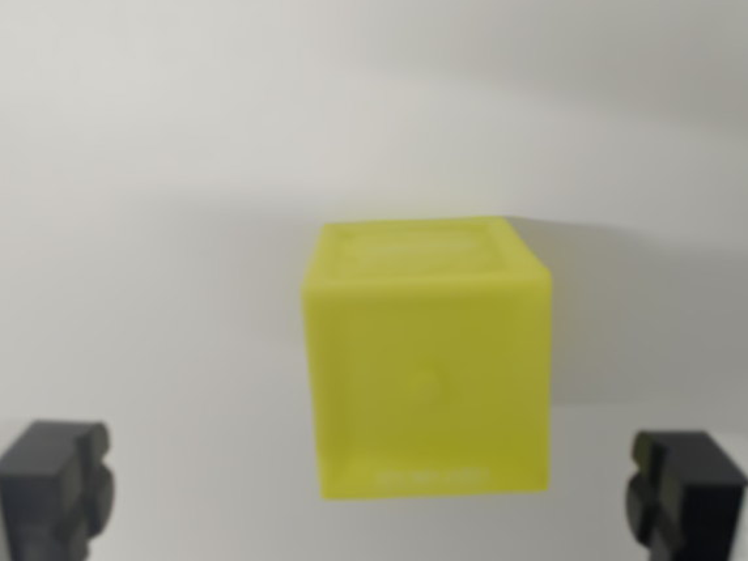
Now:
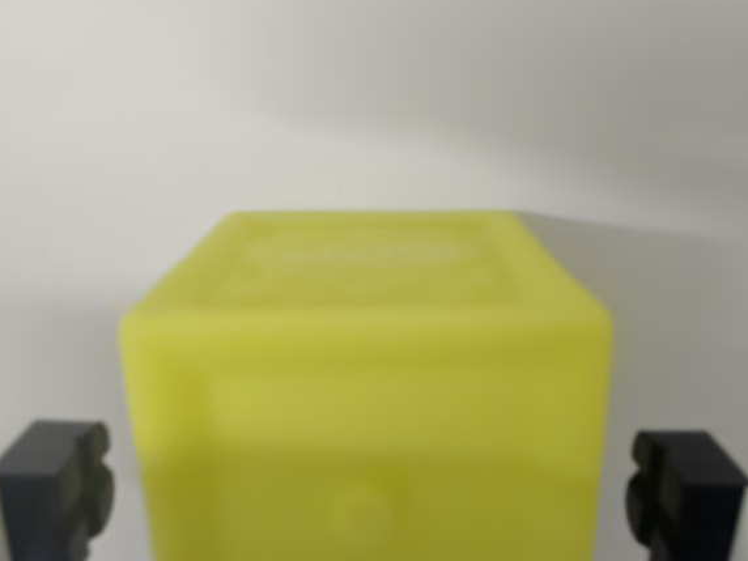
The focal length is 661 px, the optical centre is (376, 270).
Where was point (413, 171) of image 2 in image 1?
[441, 193]
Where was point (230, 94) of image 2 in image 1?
[322, 149]
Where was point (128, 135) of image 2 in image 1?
[257, 177]
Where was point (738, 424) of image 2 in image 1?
[663, 352]
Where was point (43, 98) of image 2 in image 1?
[204, 156]
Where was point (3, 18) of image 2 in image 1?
[179, 108]
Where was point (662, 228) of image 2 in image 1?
[604, 223]
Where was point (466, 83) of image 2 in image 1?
[473, 136]
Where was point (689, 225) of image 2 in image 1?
[622, 221]
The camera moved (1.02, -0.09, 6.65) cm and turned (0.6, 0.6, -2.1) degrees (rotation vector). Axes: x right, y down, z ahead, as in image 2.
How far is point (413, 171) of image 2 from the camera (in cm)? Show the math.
In image 1: (441, 193)
Lens distortion: small
Without the rotation = (441, 193) rotated by (-0.6, -0.6, 2.1) degrees = (437, 202)
Parallax in y = 202 - 171 = 31 px
Pixels from centre = 202 - 270 = -68 px
Depth = (focal length * move down - pixels from centre * move ahead) / parallax = (661 * (-0.09) - (-68) * 6.65) / 31 = (-59.49 - (-452.2)) / 31 = 392.71 / 31 = 12.7 cm
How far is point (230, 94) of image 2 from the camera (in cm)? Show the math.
In image 1: (322, 149)
Lens distortion: small
Without the rotation = (322, 149) rotated by (-0.6, -0.6, 2.1) degrees = (319, 154)
Parallax in x = 319 - 230 = 89 px
Pixels from centre = 319 - 376 = -57 px
Depth = (focal length * move right - pixels from centre * move ahead) / parallax = (661 * 1.02 - (-57) * 6.65) / 89 = (674.22 - (-379.05)) / 89 = 1053.27 / 89 = 11.8 cm
